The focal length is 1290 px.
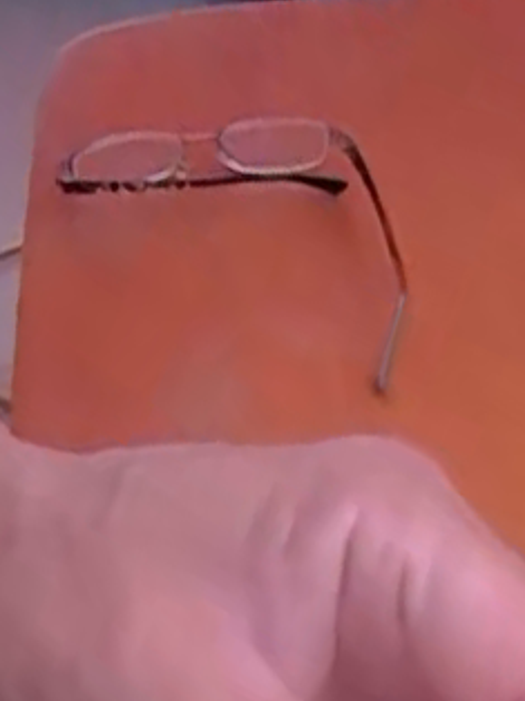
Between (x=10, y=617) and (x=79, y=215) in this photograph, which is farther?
(x=79, y=215)

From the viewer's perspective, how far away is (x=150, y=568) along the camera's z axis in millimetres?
191

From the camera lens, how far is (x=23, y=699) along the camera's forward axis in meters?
0.19

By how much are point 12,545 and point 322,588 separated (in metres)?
0.05

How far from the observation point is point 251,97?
62.7 centimetres

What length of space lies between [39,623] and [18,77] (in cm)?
117.7

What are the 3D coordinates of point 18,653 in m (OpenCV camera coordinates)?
(-0.035, 0.044, 0.189)

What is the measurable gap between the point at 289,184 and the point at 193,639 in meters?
0.42

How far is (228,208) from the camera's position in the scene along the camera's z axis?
565 mm

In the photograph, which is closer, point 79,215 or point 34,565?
point 34,565

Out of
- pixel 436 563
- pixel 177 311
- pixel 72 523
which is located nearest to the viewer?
pixel 436 563

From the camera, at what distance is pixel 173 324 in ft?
1.80

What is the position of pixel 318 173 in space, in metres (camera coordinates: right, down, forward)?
(0.025, -0.081, 0.587)

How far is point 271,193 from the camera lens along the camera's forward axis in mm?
573

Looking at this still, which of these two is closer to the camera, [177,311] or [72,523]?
[72,523]

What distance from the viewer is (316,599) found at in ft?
0.62

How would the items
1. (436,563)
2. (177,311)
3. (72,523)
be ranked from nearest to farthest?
(436,563), (72,523), (177,311)

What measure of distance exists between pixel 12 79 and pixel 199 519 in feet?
3.86

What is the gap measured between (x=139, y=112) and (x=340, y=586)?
1.432ft

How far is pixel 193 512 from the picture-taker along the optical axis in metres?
0.19

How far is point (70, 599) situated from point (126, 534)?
1.2 centimetres

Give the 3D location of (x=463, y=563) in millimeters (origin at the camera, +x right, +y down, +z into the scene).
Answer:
(27, 28, 178)

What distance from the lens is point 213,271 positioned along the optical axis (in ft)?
1.83
